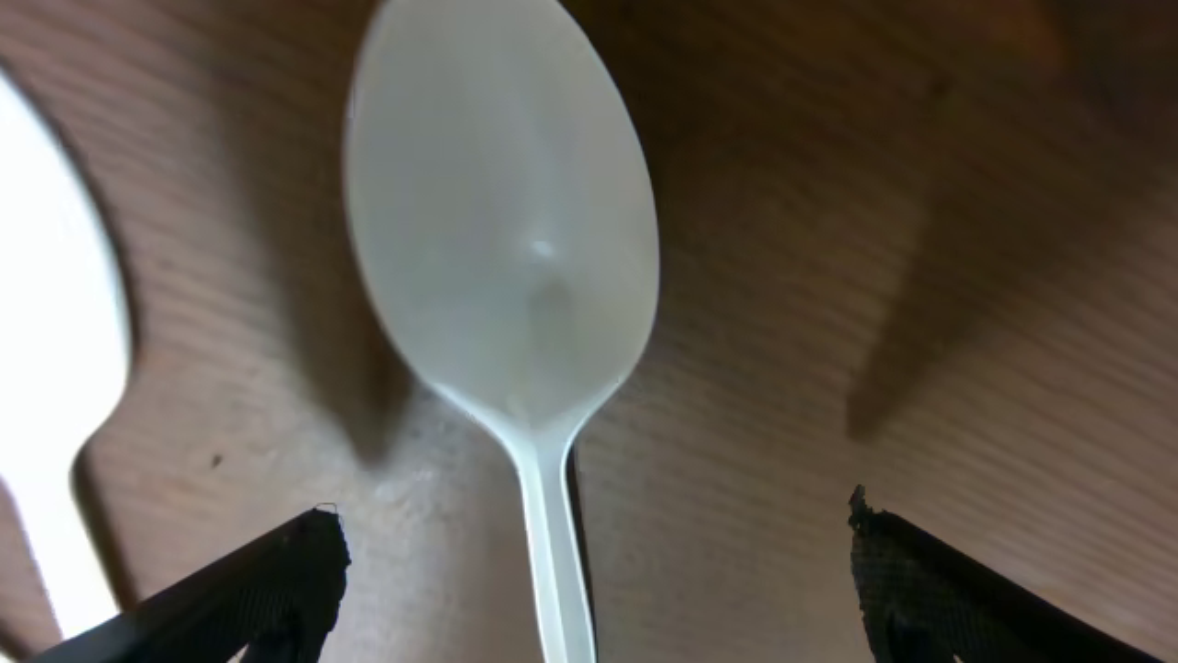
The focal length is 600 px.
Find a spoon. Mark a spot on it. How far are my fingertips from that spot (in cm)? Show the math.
Where the fingertips would meet: pixel (588, 544), depth ≈ 9.5 cm
Spoon: pixel (507, 240), depth ≈ 8.4 cm
Forward = object depth − fingertip depth = 8.4 − 9.5 = -1.1 cm
Right of the fingertips ≈ -1.1 cm
Down from the fingertips ≈ -4.7 cm
Distance = √(forward² + right² + down²) = √((-1.1)² + (-1.1)² + (-4.7)²) = 5.0 cm
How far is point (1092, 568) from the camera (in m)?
0.127
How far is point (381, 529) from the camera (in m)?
0.114
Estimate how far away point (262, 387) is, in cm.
9.6
